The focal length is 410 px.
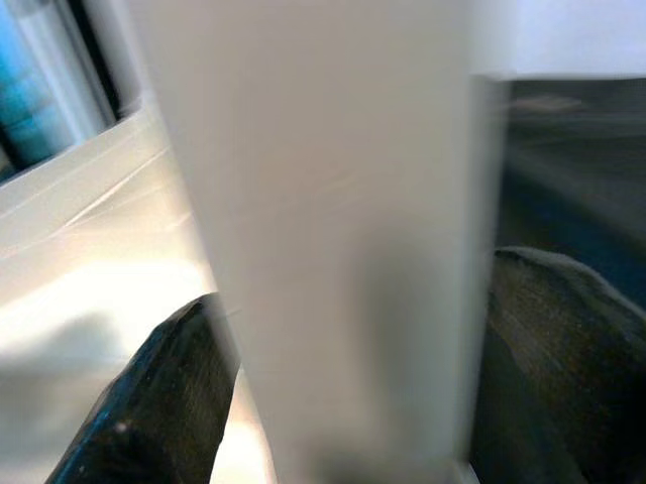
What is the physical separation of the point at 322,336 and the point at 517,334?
3.5 cm

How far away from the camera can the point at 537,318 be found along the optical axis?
0.071m

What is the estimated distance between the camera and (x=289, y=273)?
6.2 cm

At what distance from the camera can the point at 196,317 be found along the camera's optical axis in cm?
7.2

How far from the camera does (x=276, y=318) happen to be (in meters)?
0.068

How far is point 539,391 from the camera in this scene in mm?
67

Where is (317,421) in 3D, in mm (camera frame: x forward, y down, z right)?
(73, 33, -1)

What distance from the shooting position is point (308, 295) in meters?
0.063

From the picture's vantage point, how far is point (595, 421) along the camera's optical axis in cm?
6.0

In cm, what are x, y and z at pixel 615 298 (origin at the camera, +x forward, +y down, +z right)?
(6.8, 1.0, 4.9)

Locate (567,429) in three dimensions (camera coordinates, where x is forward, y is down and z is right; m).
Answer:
(0.062, 0.030, 0.038)

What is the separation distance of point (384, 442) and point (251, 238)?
0.042 m

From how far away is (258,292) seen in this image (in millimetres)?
67

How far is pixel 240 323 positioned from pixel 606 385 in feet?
0.191

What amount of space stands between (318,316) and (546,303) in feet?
0.132

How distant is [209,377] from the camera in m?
0.074
